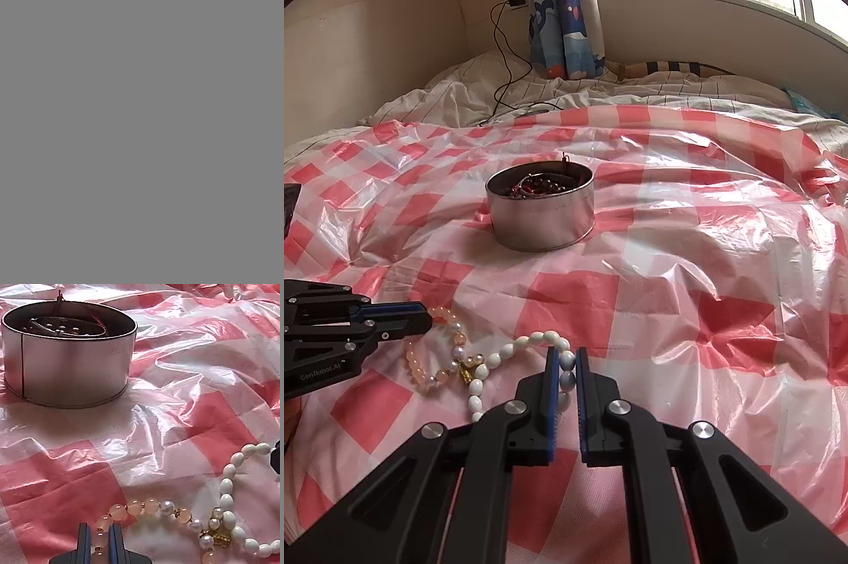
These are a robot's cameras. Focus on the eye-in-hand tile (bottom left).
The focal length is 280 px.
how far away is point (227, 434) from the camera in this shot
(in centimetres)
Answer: approximately 18.4 cm
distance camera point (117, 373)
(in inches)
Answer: approximately 7.5 in
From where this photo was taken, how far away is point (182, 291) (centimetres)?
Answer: approximately 47.7 cm
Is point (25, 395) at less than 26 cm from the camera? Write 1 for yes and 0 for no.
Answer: 1
